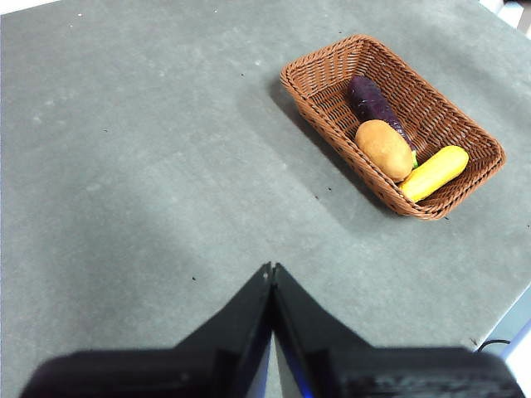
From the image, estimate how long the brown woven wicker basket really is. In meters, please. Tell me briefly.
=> Maybe 0.293 meters.
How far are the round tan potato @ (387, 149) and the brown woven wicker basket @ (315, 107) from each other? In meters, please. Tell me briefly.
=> Estimated: 0.109 meters.
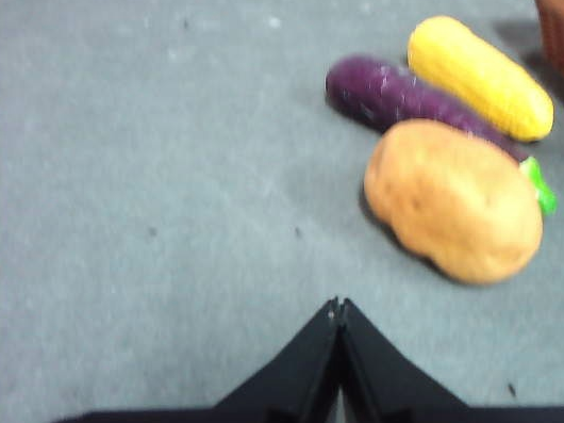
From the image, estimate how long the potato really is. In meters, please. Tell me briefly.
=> Maybe 0.090 meters.
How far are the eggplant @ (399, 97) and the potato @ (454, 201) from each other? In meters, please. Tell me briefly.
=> Estimated: 0.115 meters.
